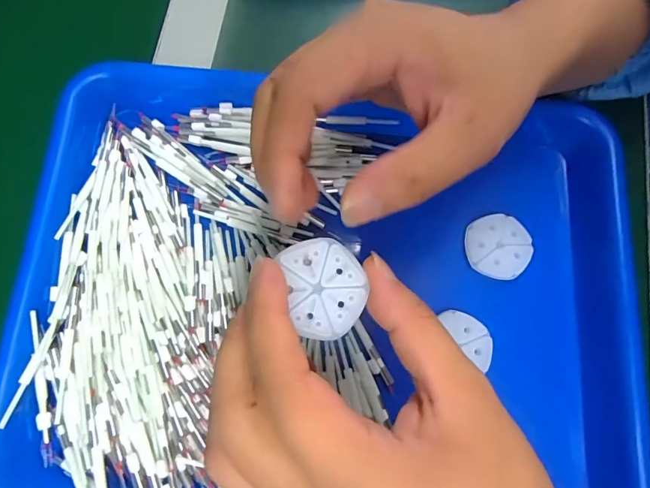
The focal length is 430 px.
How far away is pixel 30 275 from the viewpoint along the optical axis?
0.228 meters

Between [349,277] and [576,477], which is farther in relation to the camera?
[576,477]

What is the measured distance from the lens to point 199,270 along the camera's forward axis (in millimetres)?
237

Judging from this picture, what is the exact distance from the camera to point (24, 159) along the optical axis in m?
0.720

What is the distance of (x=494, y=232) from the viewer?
262mm

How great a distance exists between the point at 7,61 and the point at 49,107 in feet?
0.274

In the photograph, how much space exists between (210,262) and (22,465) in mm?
138

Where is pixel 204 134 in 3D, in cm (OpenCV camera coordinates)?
(-7.5, -6.7, 26.1)

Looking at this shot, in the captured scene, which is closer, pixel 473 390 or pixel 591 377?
pixel 473 390

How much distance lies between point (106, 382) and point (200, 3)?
0.429 metres

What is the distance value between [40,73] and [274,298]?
0.742 metres

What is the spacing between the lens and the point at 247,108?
265 millimetres

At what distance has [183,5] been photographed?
47.7 cm

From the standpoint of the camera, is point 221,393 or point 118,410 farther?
point 118,410

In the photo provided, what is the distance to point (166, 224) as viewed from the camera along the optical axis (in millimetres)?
242

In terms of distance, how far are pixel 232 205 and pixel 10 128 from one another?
65.8 cm

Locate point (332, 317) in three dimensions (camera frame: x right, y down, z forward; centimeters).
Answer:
(0.3, 2.8, 16.4)

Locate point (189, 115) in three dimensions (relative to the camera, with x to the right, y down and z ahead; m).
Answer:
(-0.086, -0.081, 0.267)

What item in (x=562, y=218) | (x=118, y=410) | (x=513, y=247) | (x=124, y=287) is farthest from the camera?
(x=562, y=218)

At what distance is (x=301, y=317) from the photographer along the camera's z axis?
0.537 feet

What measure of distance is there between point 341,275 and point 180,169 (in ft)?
0.457

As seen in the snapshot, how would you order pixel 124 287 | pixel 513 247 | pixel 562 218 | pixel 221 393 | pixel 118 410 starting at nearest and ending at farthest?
pixel 221 393, pixel 118 410, pixel 124 287, pixel 513 247, pixel 562 218

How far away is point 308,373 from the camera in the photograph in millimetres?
136
